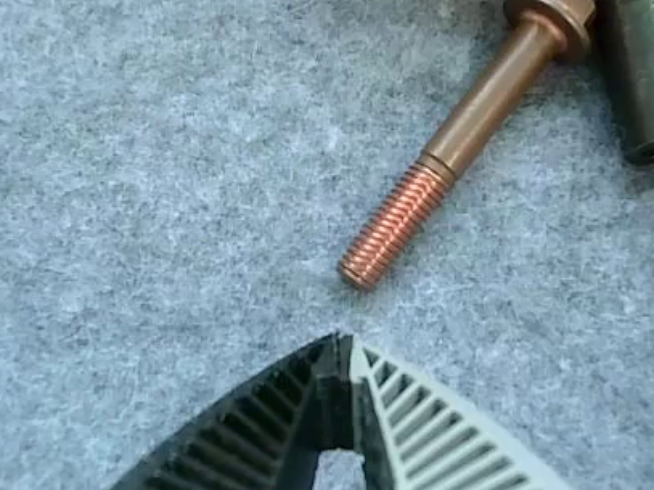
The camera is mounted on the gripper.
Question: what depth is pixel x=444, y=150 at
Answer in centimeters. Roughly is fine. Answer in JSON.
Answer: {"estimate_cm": 14}

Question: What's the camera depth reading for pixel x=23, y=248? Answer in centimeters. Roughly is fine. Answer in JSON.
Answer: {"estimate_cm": 15}

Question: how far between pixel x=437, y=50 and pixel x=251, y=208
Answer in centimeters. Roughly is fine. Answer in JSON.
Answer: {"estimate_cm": 5}

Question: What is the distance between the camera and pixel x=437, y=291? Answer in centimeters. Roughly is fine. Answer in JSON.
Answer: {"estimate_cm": 14}

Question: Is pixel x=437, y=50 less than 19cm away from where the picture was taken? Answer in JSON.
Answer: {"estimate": true}

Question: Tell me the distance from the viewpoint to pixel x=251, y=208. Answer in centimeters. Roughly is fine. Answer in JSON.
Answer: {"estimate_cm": 15}

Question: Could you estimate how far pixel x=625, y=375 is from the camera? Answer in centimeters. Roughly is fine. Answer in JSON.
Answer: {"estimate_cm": 14}

